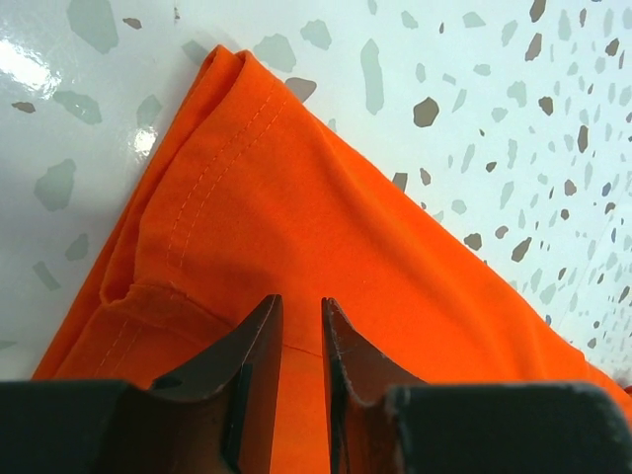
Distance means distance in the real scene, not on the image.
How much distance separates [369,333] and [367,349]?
109 millimetres

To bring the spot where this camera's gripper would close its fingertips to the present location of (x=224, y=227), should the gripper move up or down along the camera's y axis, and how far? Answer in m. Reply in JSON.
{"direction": "up", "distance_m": 0.029}

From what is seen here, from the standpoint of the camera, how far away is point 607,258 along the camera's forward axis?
36.5 cm

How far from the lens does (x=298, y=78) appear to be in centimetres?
15.7

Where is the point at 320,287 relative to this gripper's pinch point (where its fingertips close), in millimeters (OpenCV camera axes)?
(7, -3, 26)

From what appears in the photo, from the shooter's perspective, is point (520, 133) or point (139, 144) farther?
point (520, 133)

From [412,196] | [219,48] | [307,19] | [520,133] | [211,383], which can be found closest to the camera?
[211,383]

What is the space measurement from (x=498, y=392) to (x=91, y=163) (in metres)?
0.134

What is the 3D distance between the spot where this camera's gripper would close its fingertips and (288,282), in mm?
18

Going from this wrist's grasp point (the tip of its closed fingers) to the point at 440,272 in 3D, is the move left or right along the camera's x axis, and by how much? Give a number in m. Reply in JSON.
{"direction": "right", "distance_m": 0.073}

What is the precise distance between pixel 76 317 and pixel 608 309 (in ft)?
1.532

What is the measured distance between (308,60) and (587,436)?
6.19 inches

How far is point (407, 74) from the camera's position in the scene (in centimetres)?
18.6

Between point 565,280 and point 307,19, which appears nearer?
point 307,19

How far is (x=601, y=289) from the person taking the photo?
0.373 meters

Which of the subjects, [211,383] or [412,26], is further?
[412,26]

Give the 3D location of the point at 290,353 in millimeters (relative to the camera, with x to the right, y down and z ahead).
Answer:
(-14, 51, 175)

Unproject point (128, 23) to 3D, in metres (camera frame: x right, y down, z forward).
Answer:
(-0.062, -0.069, 0.121)

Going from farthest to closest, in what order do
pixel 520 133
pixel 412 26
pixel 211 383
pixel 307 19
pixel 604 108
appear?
pixel 604 108
pixel 520 133
pixel 412 26
pixel 307 19
pixel 211 383

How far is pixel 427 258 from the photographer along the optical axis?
0.200 meters

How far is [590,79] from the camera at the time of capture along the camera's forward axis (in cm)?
27.9

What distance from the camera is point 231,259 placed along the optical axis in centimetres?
14.6

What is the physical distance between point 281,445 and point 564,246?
0.885ft

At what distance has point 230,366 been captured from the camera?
8.1cm

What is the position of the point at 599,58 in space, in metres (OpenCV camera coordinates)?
(0.205, -0.134, 0.281)

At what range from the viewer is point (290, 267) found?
0.531 ft

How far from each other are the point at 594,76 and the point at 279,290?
289 mm
